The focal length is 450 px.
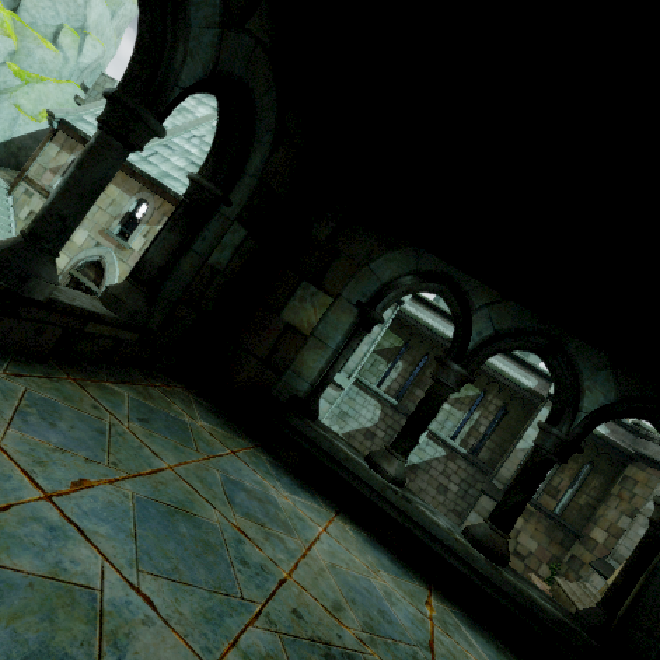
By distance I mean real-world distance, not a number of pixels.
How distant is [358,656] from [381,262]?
2947 mm

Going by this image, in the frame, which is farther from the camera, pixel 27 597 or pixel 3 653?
pixel 27 597

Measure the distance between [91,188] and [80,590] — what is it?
1976mm

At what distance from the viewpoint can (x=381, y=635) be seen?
237 cm

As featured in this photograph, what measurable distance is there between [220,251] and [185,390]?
1295mm

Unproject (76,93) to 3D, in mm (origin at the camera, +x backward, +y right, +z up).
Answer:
(-25203, -14619, 13650)

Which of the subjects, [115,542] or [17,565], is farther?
[115,542]

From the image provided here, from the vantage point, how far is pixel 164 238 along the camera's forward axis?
130 inches

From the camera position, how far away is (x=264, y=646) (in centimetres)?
173

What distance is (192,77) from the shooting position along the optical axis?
2.51 m

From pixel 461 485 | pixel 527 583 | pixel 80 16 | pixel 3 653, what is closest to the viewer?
pixel 3 653

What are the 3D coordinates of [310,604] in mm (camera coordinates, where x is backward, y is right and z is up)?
(-2200, -97, -1330)

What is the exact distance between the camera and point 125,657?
1318mm

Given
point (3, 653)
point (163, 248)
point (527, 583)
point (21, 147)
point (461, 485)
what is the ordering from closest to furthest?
point (3, 653) → point (163, 248) → point (527, 583) → point (461, 485) → point (21, 147)

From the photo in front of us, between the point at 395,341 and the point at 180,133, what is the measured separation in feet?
44.4

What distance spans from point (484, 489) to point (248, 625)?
688 inches

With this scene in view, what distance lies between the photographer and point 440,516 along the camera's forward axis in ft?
12.7

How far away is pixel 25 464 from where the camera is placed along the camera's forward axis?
5.85 feet

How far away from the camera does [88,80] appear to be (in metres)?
26.8

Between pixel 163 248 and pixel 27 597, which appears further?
pixel 163 248

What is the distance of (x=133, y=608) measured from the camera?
4.90 ft

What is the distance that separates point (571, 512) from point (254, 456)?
1791 centimetres

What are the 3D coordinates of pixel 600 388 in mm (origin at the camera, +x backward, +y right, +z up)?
(-3584, 2121, -459)
